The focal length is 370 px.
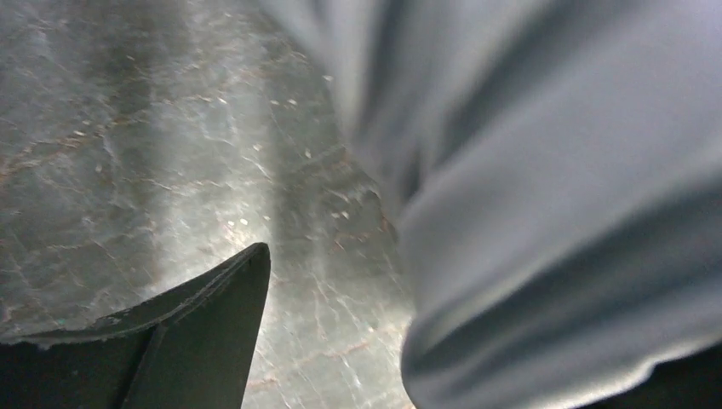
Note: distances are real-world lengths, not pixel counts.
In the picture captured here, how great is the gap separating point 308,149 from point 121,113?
4.24 inches

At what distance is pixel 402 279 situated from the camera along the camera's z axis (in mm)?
236

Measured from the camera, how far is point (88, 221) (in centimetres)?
20.8

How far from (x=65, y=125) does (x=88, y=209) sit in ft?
0.158

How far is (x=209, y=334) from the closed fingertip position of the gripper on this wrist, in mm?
70

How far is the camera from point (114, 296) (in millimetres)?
211

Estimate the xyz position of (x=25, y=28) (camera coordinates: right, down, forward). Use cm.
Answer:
(-18.7, -9.7, 20.0)

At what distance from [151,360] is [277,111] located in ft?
0.580

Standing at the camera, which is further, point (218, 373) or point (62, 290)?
point (62, 290)

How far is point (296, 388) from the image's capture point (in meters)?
0.229

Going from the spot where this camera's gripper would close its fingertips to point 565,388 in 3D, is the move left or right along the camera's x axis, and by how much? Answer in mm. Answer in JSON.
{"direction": "right", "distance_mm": 40}

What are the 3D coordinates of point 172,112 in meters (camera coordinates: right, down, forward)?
(-0.113, -0.054, 0.213)

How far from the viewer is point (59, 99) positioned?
0.204m

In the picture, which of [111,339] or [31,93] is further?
[31,93]

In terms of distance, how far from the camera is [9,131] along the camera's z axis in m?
0.201

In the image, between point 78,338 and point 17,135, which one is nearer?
point 78,338

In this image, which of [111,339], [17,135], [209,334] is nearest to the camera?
[111,339]

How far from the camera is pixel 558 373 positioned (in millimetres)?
72

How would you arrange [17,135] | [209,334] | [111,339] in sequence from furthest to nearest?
[17,135], [209,334], [111,339]

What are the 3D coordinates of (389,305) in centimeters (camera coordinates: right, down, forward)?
(1.5, 6.4, 23.6)

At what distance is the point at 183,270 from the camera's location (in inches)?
8.52

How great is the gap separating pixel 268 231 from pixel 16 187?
13.8 centimetres

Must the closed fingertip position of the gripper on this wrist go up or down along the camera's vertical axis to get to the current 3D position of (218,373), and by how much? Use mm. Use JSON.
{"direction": "down", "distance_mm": 26}

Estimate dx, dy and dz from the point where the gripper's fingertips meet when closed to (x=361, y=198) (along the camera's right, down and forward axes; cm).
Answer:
(-0.1, -2.3, 8.1)

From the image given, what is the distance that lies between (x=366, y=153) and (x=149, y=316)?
16.2cm

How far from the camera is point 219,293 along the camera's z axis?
9.7cm

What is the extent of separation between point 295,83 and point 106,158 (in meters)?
0.117
